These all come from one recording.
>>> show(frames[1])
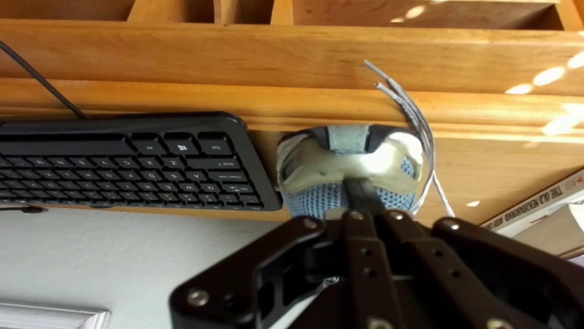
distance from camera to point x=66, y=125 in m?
0.223 m

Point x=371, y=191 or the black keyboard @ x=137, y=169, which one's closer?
point x=371, y=191

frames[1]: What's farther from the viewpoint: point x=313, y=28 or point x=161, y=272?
point x=161, y=272

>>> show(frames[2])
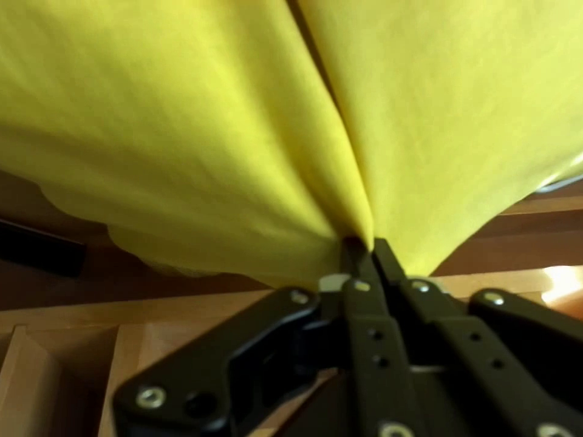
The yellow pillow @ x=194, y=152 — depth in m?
0.159 m

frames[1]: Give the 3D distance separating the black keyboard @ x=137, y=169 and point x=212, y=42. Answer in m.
0.115 m

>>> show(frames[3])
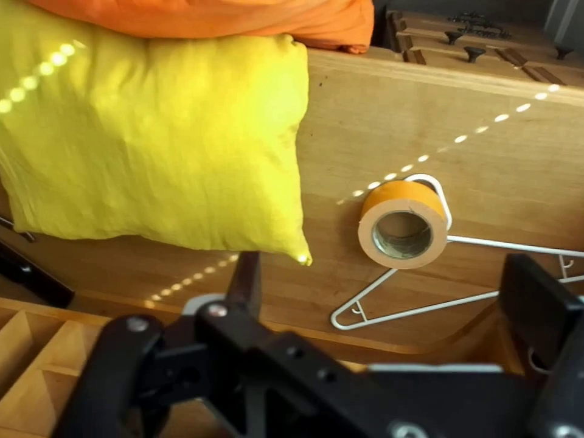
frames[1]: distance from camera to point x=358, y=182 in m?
0.160 m

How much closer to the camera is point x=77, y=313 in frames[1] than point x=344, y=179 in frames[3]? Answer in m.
0.220 m

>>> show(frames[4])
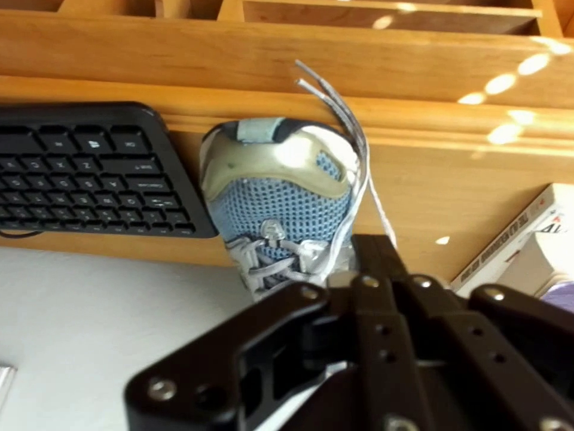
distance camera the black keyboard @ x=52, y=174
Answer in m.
0.303 m

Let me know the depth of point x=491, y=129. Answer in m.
0.264 m

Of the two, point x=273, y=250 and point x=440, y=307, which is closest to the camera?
point x=440, y=307

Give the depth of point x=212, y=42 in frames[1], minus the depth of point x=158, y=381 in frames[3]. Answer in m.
0.129 m

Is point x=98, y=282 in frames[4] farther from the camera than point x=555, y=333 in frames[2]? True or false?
true

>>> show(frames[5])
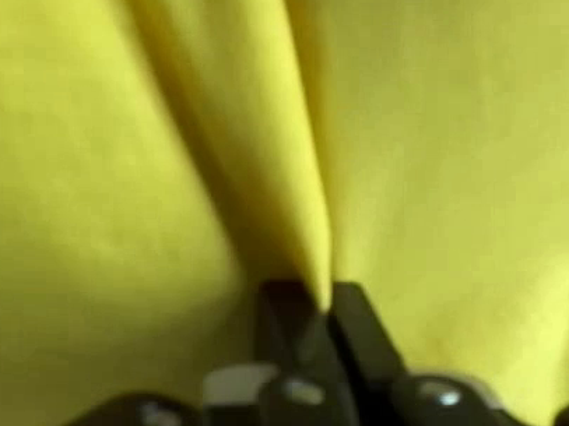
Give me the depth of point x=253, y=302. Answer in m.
0.167 m

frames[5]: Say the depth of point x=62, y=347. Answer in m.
0.171 m

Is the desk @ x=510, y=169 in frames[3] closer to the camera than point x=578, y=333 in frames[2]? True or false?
false

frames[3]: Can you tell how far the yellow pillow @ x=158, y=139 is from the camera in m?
0.483 m

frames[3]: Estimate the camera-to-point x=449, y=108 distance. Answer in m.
0.558 m

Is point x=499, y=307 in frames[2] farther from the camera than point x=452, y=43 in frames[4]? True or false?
false

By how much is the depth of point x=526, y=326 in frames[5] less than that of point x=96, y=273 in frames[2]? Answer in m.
0.299 m

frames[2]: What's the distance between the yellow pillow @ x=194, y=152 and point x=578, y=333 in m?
0.126 m

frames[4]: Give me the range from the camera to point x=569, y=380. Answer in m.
0.104 m

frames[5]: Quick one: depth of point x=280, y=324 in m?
0.152 m

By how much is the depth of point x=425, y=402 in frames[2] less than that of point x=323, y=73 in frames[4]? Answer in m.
0.204 m

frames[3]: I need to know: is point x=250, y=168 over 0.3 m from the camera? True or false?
true

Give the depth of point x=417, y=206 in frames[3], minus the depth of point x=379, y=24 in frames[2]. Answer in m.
0.416 m

